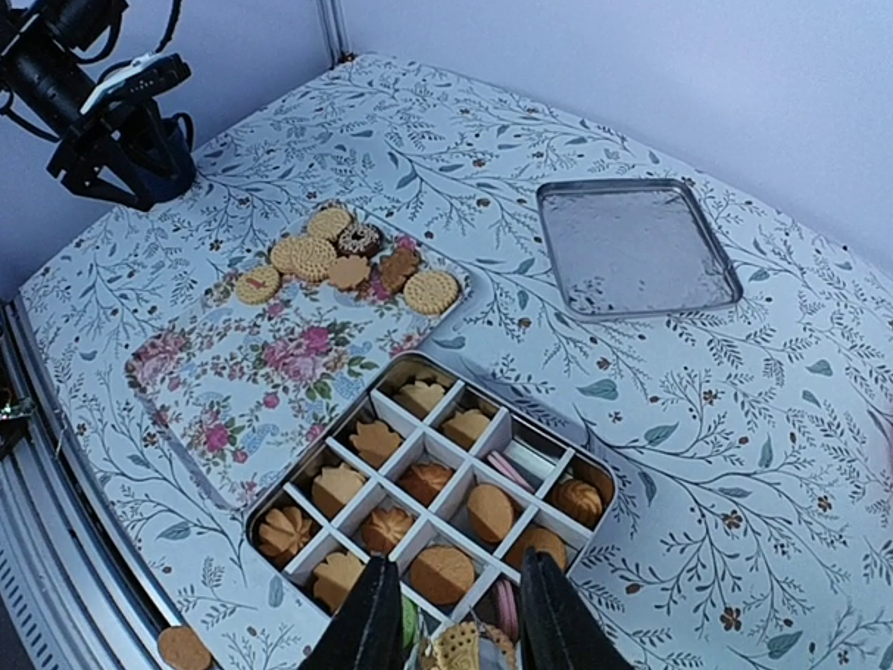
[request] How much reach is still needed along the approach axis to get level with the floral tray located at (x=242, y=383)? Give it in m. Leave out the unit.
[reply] 0.284
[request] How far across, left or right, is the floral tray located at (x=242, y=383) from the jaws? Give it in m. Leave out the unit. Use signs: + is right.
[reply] -0.186
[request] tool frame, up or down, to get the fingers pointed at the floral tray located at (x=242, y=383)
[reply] down
